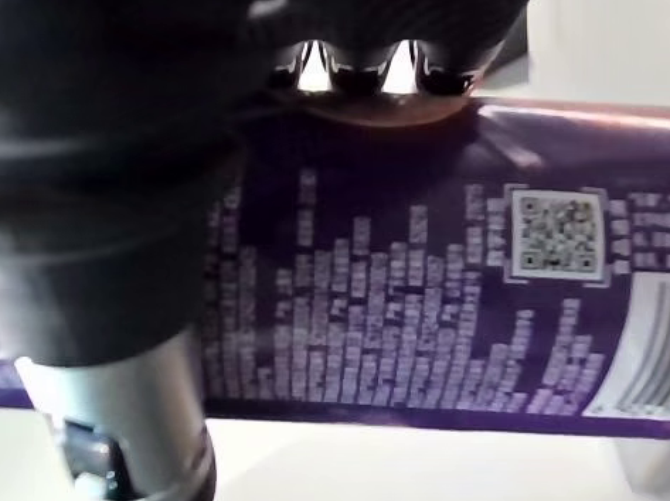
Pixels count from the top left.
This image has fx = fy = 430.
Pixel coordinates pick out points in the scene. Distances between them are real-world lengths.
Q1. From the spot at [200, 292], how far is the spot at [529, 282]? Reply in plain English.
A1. About 59 mm, straight-line.

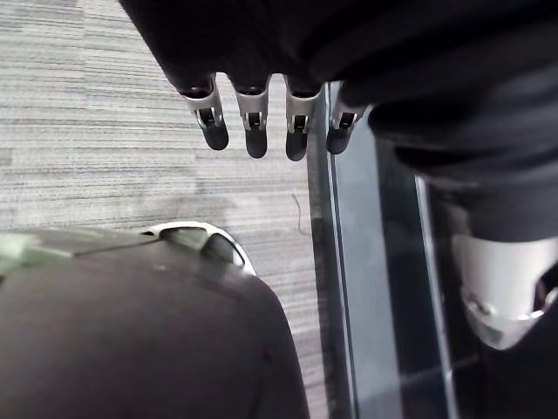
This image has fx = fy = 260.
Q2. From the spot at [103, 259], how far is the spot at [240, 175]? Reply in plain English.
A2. About 416 mm, straight-line.

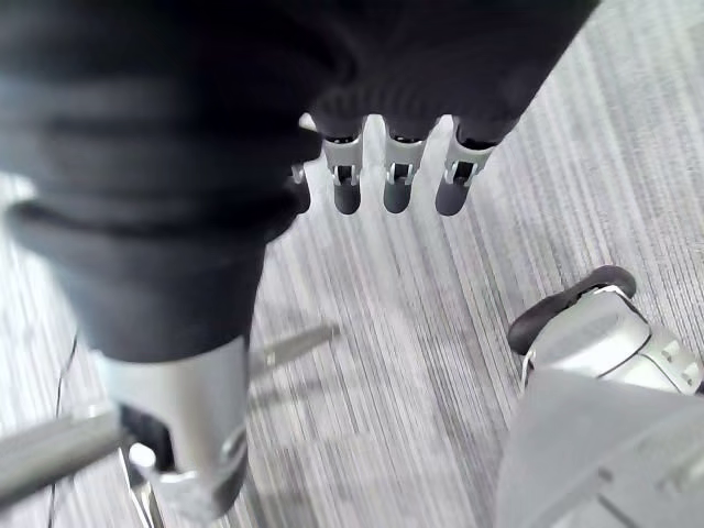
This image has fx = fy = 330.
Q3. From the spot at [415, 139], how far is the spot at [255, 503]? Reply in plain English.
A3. About 817 mm, straight-line.

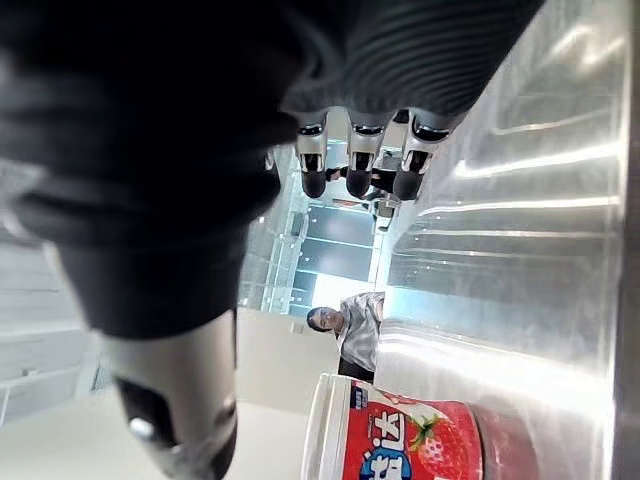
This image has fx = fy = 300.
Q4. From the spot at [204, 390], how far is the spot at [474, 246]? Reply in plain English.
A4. About 213 mm, straight-line.

